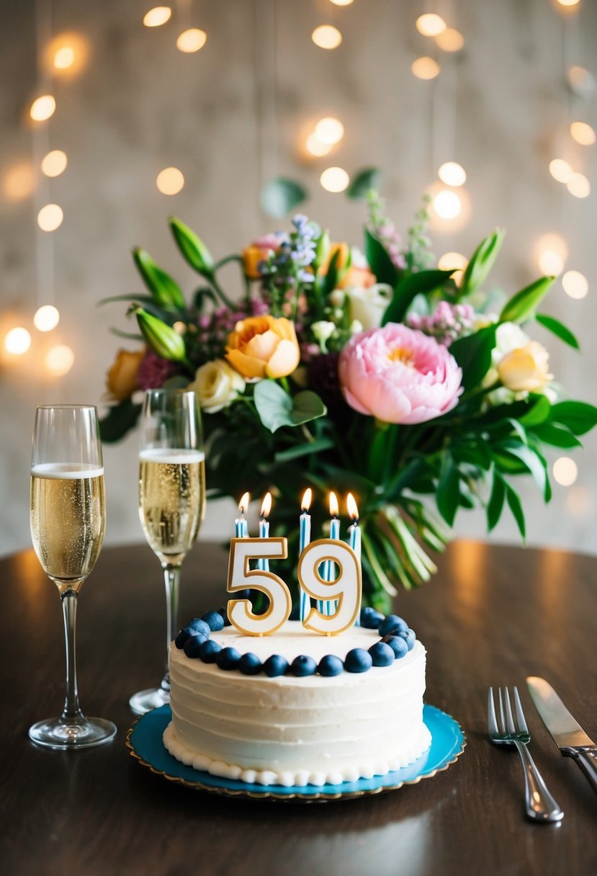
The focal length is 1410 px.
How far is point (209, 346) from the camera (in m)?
1.264
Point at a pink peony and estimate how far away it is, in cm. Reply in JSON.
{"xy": [398, 375], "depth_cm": 112.1}
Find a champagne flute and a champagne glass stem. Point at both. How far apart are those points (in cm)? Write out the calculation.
Champagne flute: at (68, 544), depth ≈ 97.5 cm
Champagne glass stem: at (71, 655), depth ≈ 98.6 cm
Difference across the image ≈ 7.9 cm
Depth difference = 98.6 - 97.5 = 1.1 cm
Total distance = sqrt(difference across the image^2 + depth difference^2) = sqrt(7.9^2 + 1.1^2) = 8.0 cm
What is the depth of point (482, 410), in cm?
124.6
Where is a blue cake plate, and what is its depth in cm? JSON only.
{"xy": [215, 784], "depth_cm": 86.0}
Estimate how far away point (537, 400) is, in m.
1.206
